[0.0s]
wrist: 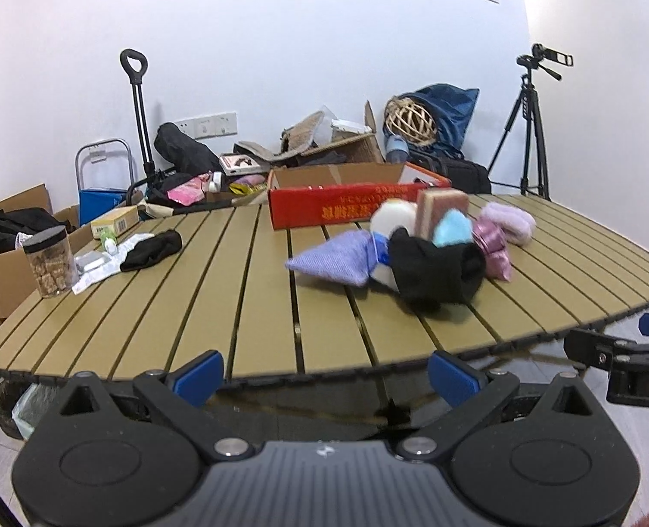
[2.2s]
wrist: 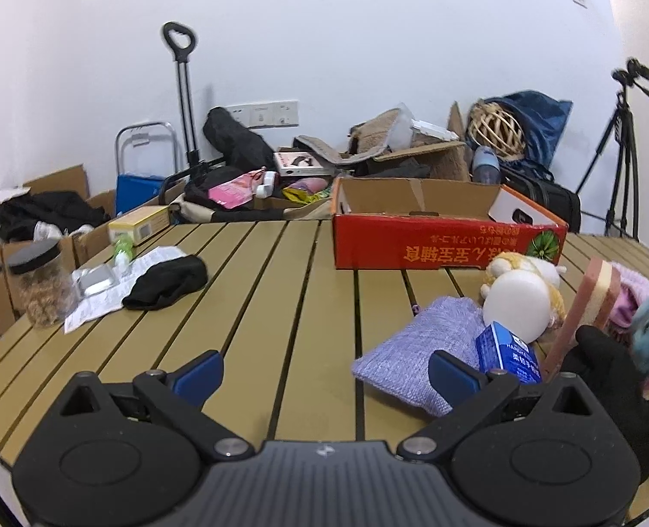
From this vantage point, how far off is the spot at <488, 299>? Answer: around 242 mm
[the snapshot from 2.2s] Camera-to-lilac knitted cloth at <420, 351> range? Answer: around 209 mm
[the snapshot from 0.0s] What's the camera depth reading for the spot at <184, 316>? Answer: around 326 mm
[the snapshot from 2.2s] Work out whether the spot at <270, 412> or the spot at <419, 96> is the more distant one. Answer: the spot at <419, 96>
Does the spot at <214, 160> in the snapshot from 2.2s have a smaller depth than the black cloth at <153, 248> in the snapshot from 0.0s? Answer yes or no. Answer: no
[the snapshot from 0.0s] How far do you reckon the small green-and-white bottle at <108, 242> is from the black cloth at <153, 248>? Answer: around 146 mm
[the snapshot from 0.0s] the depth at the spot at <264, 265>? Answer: around 433 mm
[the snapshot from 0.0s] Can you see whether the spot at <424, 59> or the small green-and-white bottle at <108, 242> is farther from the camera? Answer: the spot at <424, 59>
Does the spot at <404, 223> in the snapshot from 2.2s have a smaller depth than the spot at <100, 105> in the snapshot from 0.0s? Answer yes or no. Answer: yes
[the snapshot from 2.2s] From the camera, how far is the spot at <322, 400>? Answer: around 222 mm
